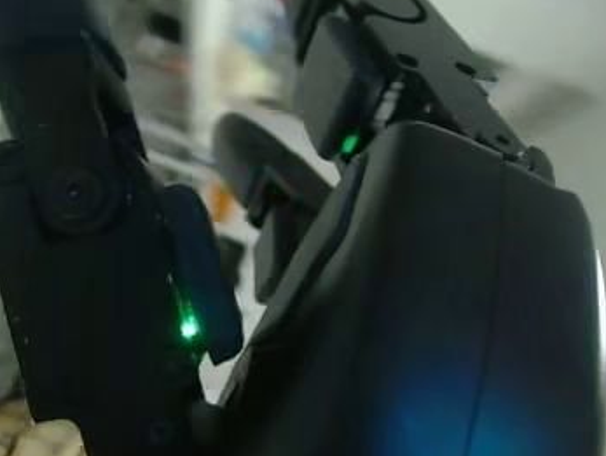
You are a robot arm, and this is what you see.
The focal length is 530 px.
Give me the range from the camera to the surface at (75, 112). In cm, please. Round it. 7 cm
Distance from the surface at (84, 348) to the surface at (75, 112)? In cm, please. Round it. 3 cm
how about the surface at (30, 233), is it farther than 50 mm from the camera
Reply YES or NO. YES
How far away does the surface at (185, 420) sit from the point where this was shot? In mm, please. 71 mm
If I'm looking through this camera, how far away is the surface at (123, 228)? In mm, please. 74 mm
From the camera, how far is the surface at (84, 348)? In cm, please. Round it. 7 cm
